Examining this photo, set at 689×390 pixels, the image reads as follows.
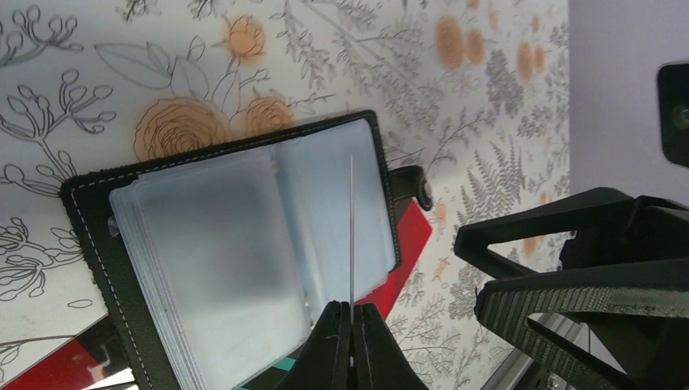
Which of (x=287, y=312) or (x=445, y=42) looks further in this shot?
(x=445, y=42)

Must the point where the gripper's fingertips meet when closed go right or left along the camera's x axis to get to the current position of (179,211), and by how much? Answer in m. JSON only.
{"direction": "left", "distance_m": 0.064}

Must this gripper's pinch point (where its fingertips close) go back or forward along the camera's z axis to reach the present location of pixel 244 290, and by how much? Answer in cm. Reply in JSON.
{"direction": "forward", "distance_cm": 5.4}

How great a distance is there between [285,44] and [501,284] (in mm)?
144

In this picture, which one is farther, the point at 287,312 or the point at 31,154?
the point at 287,312

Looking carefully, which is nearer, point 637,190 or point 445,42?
point 445,42

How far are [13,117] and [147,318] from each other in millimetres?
80

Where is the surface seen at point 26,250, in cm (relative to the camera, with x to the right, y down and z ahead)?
(-10.3, 1.8, 11.2)

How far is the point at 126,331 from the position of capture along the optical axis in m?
0.129

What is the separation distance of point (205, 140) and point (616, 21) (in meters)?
0.581

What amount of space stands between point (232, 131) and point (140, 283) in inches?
2.83

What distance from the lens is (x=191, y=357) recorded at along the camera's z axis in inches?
5.43

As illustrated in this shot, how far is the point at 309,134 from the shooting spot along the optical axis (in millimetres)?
177

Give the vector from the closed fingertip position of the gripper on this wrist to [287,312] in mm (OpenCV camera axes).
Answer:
(-29, 21, 69)

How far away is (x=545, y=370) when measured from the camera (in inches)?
16.33

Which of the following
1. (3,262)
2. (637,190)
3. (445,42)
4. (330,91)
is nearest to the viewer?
(3,262)

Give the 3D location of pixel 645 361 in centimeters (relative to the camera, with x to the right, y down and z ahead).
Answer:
(10.0, 5.6, 11.7)

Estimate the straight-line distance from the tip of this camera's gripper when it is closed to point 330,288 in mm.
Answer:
94

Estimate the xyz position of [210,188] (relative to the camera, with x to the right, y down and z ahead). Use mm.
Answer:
(-53, -2, 138)

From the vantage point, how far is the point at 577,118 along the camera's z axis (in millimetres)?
493

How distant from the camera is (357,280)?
200 millimetres

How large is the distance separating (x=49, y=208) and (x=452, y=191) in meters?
0.250

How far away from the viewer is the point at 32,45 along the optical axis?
0.111 meters

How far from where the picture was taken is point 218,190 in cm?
14.0

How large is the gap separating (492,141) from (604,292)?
0.244 metres

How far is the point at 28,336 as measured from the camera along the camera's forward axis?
4.48 inches

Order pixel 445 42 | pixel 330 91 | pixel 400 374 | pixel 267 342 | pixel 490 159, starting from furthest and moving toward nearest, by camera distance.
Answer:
pixel 490 159, pixel 445 42, pixel 330 91, pixel 267 342, pixel 400 374
